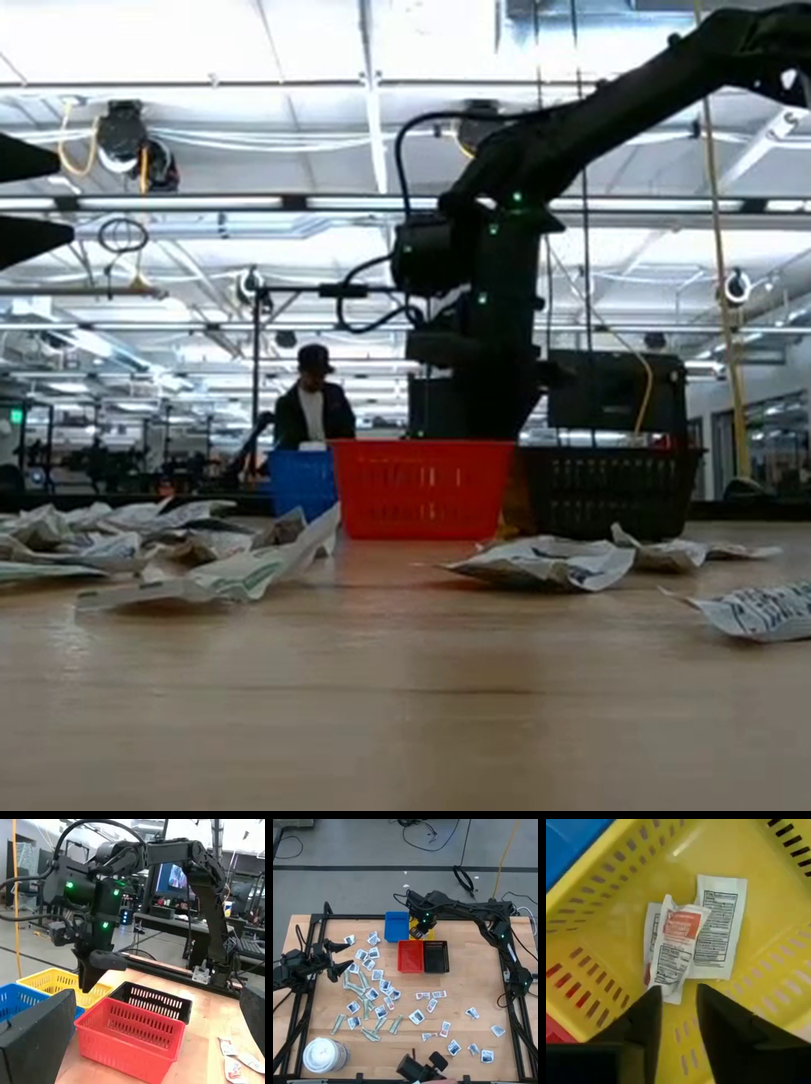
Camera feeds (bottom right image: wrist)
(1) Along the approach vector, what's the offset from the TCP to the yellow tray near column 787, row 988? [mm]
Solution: 9 mm
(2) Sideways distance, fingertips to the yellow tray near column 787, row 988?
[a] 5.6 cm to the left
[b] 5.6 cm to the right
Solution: b
